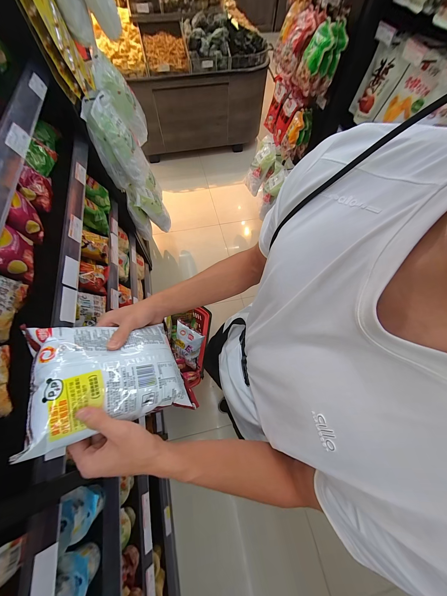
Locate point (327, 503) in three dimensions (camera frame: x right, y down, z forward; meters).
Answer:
(0.123, 0.242, 0.256)

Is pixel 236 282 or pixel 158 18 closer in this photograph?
pixel 236 282

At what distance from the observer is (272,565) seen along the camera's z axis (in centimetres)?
115.6

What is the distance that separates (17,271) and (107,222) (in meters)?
0.533

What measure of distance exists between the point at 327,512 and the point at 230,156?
271.1 cm

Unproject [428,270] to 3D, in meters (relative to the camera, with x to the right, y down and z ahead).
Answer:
(0.144, -0.019, 0.153)

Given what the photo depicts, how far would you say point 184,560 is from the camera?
1.154m

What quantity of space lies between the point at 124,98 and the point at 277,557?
245.4 centimetres

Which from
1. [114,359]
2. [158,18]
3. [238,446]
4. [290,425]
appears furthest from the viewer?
[158,18]

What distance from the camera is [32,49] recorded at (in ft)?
2.049

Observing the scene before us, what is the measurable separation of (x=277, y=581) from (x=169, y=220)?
2.044m

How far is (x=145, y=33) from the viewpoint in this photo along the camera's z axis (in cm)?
160.0

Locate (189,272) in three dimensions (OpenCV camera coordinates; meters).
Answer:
(-0.290, -0.220, 1.838)

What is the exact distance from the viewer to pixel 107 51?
5.145ft

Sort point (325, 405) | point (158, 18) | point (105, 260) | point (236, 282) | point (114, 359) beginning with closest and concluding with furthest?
point (325, 405), point (114, 359), point (236, 282), point (105, 260), point (158, 18)

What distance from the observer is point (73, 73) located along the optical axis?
0.716 m

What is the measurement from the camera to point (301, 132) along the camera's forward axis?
111.5 centimetres

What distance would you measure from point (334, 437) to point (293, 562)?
5.359ft

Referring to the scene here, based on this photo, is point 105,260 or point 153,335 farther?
point 105,260

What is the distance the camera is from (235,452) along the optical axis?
33.8 centimetres

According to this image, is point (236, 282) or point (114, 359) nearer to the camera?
point (114, 359)

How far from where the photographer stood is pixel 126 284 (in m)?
1.180

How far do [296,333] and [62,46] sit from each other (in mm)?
1088
